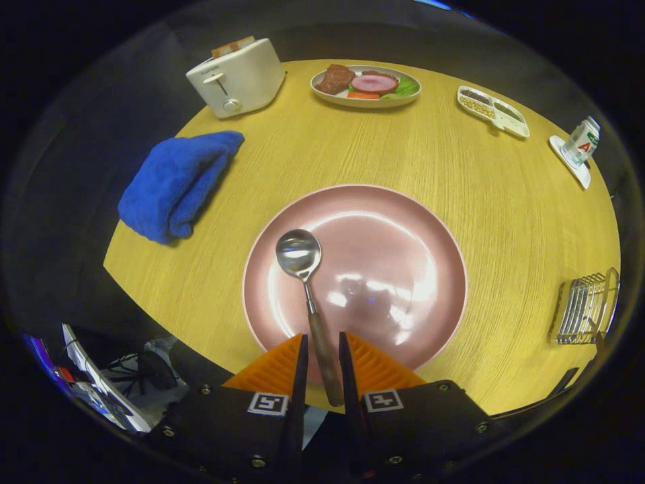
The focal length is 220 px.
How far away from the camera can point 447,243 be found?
0.591ft

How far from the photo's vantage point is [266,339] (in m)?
0.180

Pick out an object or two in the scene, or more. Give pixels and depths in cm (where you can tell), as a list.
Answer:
- round wooden table [480, 175]: 22.6 cm
- wire cutlery holder [585, 308]
- divided snack tray [492, 110]
- round pink plate [398, 222]: 20.8 cm
- spoon [299, 255]: 20.9 cm
- coaster [584, 177]

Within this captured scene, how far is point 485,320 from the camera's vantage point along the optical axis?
0.167 metres

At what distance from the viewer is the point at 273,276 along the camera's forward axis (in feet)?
0.697

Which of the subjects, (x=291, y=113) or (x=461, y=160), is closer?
(x=461, y=160)

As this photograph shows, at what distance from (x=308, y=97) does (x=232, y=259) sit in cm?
35.8

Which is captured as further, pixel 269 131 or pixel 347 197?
pixel 269 131

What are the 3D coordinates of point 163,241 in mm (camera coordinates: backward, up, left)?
(-238, 3, 210)

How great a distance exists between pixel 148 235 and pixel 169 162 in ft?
0.388

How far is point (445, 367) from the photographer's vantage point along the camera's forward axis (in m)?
0.159

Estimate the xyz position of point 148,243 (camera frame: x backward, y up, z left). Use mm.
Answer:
(-275, 1, 280)

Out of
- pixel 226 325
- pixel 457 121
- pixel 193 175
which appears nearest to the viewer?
pixel 226 325

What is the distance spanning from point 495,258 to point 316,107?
0.370 m

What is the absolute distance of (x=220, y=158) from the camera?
25.6 centimetres

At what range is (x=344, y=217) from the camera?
22.1cm

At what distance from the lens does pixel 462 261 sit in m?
0.166

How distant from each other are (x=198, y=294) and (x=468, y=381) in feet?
1.084
